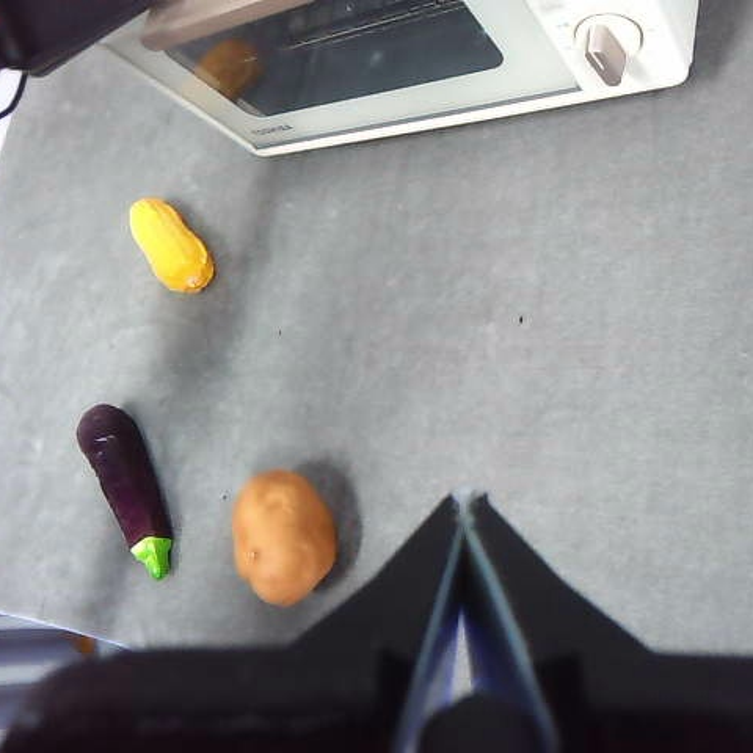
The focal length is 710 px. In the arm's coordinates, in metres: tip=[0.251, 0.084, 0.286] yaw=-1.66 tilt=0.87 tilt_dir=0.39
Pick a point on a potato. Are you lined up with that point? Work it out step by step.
Potato: pixel (283, 538)
Going straight down, the gripper lands at: (725, 604)
Error right in the picture ≈ -0.256 m
Error up in the picture ≈ 0.040 m
Picture right, in the arm's axes = (cos(yaw), sin(yaw)) = (cos(-1.66), sin(-1.66)) = (-0.089, -0.996)
Picture up, in the arm's axes = (-sin(yaw), cos(yaw)) = (0.996, -0.089)
Move = error right × picture right + error up × picture up = -0.256 × (-0.089, -0.996) + 0.040 × (0.996, -0.089) = (0.063, 0.251) m
New position = tip + move = (0.251, 0.084) + (0.063, 0.251) = (0.314, 0.335) m
Length of the move = √(0.063² + 0.251²) = 0.259 m
Lined up (within 0.02 m)? 0.259 ≥ 0.02, so no
